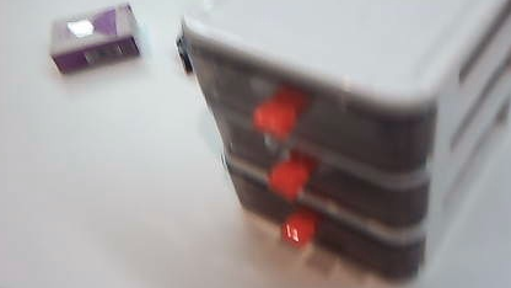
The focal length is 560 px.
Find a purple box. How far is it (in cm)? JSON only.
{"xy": [86, 40], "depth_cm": 49.7}
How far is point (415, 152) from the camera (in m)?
0.237
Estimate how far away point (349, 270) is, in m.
0.331
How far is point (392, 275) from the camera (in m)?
0.314
